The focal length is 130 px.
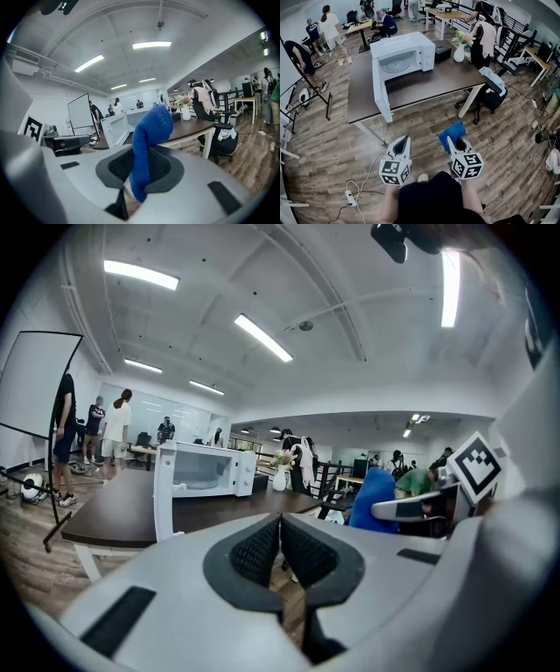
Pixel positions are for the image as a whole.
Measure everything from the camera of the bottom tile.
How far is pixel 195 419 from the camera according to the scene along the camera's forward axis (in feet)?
15.489

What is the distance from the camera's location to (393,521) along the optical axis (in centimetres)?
14.0

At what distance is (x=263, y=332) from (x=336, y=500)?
4.036 meters

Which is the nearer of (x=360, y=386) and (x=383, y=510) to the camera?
(x=383, y=510)

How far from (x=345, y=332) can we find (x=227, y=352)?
3.390 metres

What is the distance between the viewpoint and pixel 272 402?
4.375 meters

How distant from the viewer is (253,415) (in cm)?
496.9

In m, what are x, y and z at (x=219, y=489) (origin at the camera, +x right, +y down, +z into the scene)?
(-0.314, 0.223, 0.644)

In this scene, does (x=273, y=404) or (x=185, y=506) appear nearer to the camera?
(x=185, y=506)

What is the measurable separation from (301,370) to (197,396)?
4127 millimetres

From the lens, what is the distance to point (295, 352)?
10.234 ft

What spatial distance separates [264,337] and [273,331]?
1.101 m

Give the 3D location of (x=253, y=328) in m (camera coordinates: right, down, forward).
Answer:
(-0.396, -1.856, 1.629)

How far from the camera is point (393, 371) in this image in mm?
2119

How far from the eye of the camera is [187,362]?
358.3 cm

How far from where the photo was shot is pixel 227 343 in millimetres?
3047

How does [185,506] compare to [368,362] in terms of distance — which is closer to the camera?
[185,506]
